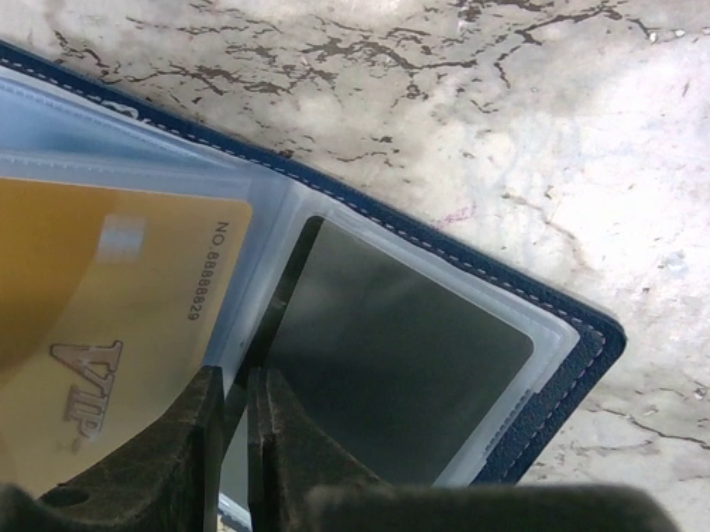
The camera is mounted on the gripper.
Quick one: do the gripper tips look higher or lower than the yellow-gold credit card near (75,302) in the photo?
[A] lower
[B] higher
[A] lower
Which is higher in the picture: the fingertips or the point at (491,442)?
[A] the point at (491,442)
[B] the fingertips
[B] the fingertips
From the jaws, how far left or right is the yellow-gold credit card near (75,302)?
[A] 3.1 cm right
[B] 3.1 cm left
[B] 3.1 cm left
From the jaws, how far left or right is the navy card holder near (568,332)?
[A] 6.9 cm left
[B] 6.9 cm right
[B] 6.9 cm right
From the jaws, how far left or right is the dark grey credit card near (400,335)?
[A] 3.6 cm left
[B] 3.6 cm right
[B] 3.6 cm right
